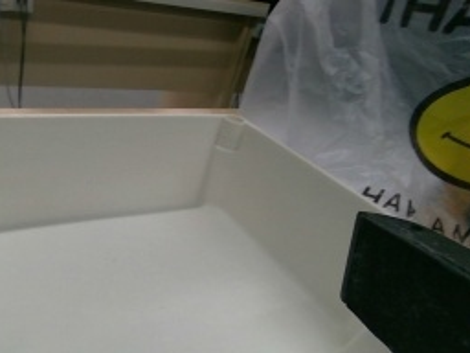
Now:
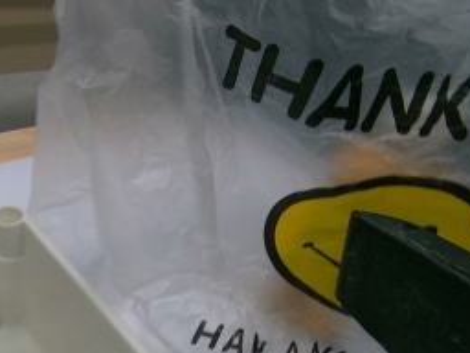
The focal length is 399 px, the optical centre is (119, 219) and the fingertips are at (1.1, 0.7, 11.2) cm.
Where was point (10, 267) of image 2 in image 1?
[227, 156]
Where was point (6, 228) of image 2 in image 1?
[235, 126]
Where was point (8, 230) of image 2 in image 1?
[235, 128]
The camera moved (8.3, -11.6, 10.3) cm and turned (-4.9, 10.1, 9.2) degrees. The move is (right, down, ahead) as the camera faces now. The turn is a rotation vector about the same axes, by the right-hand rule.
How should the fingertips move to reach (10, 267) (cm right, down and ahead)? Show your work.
Same point in image 1: (227, 156)
Lens distortion: small
Corrected for the turn = (227, 156) rotated by (4.9, -10.1, -9.2) degrees = (142, 112)
Disparity in y = 112 - 267 = -155 px
Pixels from centre = 112 - 219 = -107 px
Depth = (focal length * move down - pixels from centre * move ahead) / disparity = (399 * (-11.6) - (-107) * 10.3) / (-155) = (-4628.4 - (-1102.1)) / (-155) = -3526.3 / (-155) = 22.8 cm
Right of the camera = (x - centre x) * depth / focal length = (10 - 119) * 22.8 / 399 = -6.2 cm
Down from the camera = (y - centre y) * depth / focal length = (267 - 219) * 22.8 / 399 = 2.7 cm
Offset = (right, down, depth) - fingertips = (-6.2, 2.7, 22.8) - (1.1, 0.7, 11.2) = (-7.3, 2.0, 11.6) cm
If I closed now, would that point be between the fingertips? no
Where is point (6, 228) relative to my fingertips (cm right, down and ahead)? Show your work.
Same point in image 1: (235, 126)
Lens distortion: small
Corrected for the turn = (235, 126) rotated by (4.9, -10.1, -9.2) degrees = (145, 81)
Disparity in y = 81 - 228 = -147 px
Pixels from centre = 81 - 219 = -138 px
Depth = (focal length * move down - pixels from centre * move ahead) / disparity = (399 * (-11.6) - (-138) * 10.3) / (-147) = (-4628.4 - (-1421.4)) / (-147) = -3207 / (-147) = 21.8 cm
Right of the camera = (x - centre x) * depth / focal length = (6 - 119) * 21.8 / 399 = -6.2 cm
Down from the camera = (y - centre y) * depth / focal length = (228 - 219) * 21.8 / 399 = 0.5 cm
Offset = (right, down, depth) - fingertips = (-6.2, 0.5, 21.8) - (1.1, 0.7, 11.2) = (-7.3, -0.2, 10.6) cm
If I closed now, would that point be between the fingertips? no
